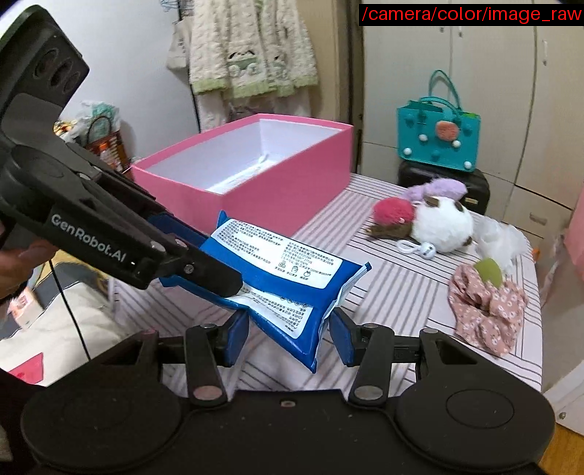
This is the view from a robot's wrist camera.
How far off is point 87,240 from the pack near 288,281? 11.0 cm
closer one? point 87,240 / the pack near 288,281 Point 87,240
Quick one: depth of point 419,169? 83.9 cm
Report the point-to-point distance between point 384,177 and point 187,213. 105.5 cm
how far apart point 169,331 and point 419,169 90.9 cm
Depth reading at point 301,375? 21.2 cm
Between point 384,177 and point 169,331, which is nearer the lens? Point 169,331
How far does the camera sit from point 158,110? 123.5 cm
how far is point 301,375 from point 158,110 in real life 153.7 cm
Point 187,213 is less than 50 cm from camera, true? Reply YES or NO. YES
